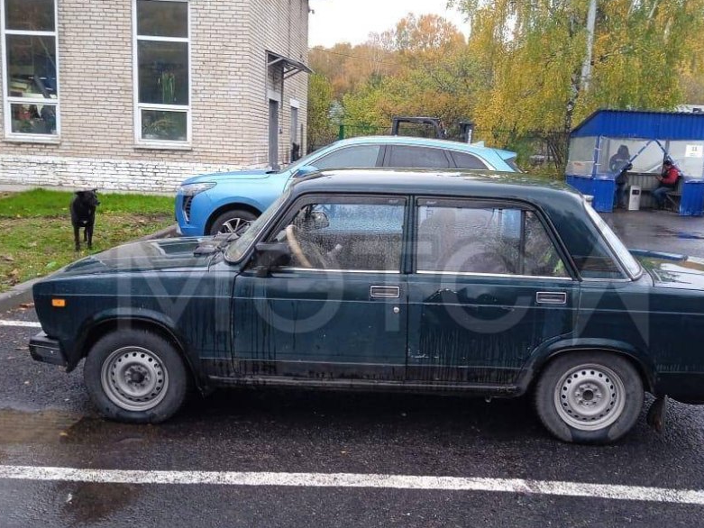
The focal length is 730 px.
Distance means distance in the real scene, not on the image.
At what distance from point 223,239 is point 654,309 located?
293 centimetres

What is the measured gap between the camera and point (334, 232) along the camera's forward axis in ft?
14.6

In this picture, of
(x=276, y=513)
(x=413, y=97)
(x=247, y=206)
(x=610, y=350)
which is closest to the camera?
(x=276, y=513)

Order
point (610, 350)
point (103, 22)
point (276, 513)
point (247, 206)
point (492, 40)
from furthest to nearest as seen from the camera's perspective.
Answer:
point (492, 40) > point (103, 22) > point (247, 206) > point (610, 350) > point (276, 513)

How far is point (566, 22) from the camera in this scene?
2087 centimetres

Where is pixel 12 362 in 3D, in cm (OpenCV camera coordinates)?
(-264, 77, 577)

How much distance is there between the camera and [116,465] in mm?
4092

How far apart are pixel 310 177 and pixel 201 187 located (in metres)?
5.08

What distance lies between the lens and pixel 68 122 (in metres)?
16.0

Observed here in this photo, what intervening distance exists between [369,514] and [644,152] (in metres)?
18.4

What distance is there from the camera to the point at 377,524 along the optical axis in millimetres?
3497

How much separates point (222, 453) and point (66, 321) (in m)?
1.29

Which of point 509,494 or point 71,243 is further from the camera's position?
point 71,243

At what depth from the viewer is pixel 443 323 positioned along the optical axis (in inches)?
168

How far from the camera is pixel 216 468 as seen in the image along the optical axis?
405 centimetres

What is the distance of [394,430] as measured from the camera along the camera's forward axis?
4.63 m

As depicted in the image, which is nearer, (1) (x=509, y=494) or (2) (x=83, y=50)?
(1) (x=509, y=494)

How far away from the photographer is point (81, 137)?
15.9 m

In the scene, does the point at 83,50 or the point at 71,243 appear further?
the point at 83,50

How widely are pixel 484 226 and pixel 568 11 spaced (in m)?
18.6

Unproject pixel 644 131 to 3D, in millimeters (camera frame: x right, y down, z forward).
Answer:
(7552, -3428, 18627)

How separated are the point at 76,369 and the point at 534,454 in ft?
11.4

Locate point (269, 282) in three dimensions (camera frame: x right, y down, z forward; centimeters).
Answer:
(-49, 11, 437)
